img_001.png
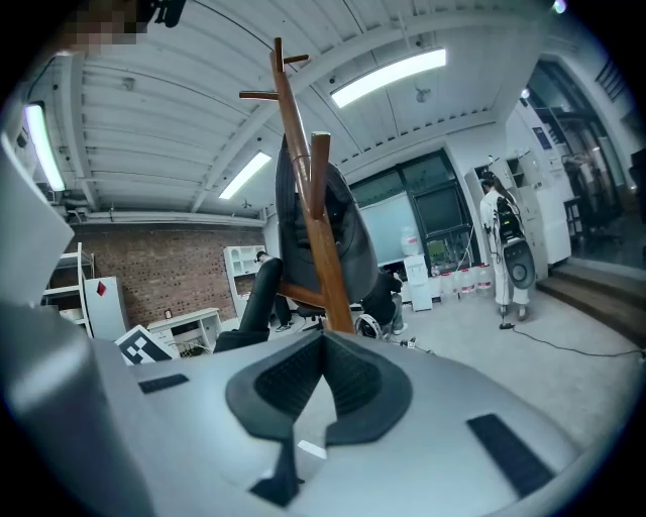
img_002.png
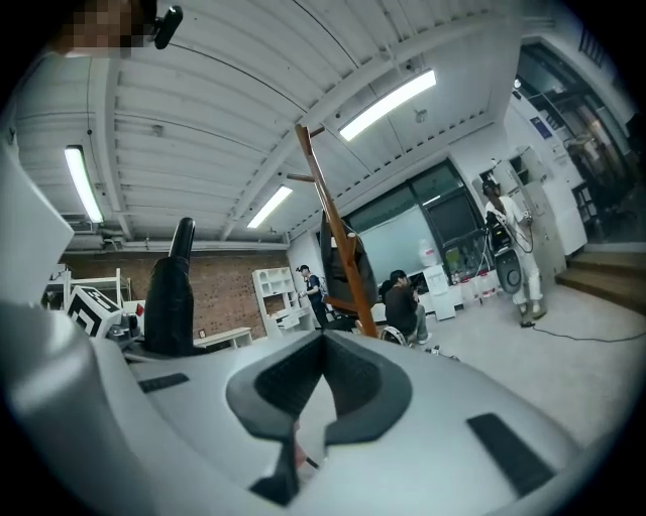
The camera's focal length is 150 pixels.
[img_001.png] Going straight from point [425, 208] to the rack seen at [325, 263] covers 2.61 m.
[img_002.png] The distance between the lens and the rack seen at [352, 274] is 0.33 m.
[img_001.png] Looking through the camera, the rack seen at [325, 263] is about 0.16 m away.
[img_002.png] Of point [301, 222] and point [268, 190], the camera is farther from point [301, 222].
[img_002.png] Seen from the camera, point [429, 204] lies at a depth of 2.16 m.
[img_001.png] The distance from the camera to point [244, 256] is 2.82 m.
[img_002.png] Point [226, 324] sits 2.38 m from the camera.
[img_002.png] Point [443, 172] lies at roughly 1.98 m from the camera.
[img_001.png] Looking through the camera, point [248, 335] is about 0.12 m away.
